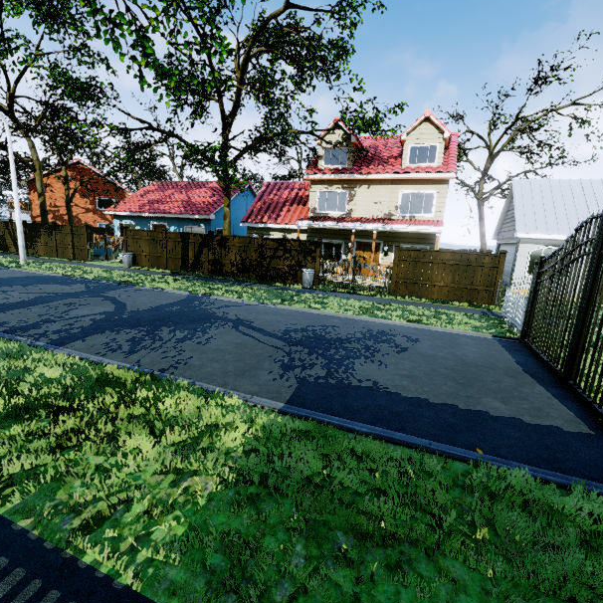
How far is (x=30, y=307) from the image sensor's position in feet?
33.0

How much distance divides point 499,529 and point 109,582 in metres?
3.25

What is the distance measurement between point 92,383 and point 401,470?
4.80 m

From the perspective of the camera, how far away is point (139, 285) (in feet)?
50.3

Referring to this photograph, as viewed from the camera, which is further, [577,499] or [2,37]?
[2,37]

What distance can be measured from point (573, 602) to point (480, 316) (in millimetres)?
11181

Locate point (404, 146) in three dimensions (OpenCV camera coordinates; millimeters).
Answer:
(5769, -8653, 17850)

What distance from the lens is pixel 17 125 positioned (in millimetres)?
21854

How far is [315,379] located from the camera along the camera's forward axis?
20.0 ft

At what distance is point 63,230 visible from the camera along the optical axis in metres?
23.3

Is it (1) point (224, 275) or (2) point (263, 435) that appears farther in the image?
(1) point (224, 275)

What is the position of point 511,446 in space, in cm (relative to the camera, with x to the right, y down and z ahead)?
(292, 201, 435)

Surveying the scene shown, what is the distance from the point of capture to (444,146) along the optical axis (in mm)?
17165

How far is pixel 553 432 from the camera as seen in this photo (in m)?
4.73

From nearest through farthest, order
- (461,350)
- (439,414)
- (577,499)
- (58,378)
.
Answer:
(577,499) → (439,414) → (58,378) → (461,350)

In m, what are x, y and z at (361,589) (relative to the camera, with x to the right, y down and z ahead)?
(0.44, 2.10, 2.28)

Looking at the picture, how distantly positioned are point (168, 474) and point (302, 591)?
181cm

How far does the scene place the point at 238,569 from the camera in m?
2.42

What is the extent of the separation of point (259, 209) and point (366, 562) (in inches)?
895

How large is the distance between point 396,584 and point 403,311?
34.3ft

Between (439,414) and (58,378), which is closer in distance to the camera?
(439,414)

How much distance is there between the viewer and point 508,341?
9.50m

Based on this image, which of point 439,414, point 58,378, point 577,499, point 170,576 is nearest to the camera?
point 170,576
